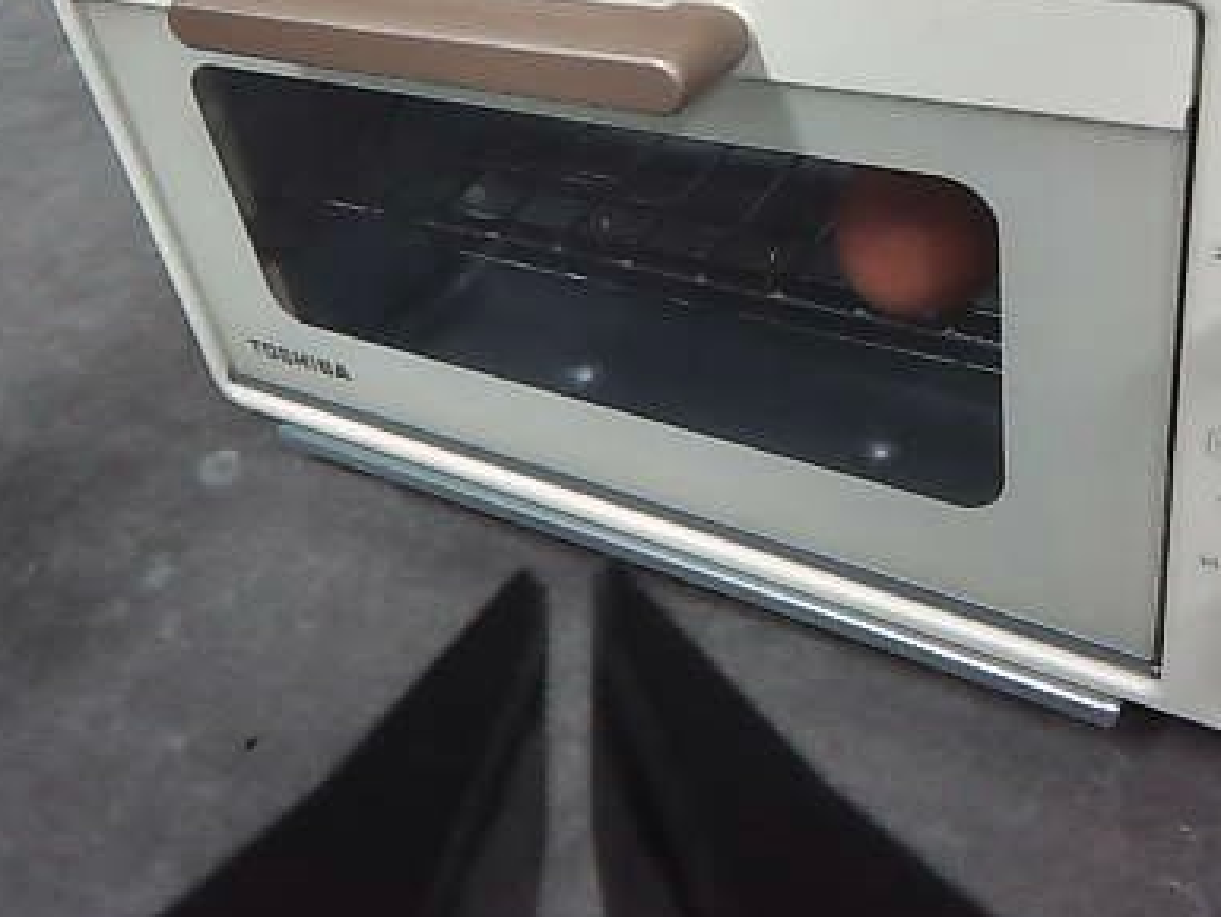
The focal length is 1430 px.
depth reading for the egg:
287 millimetres
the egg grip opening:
33 millimetres
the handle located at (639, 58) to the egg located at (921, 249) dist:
73 millimetres
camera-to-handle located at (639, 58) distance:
258 millimetres
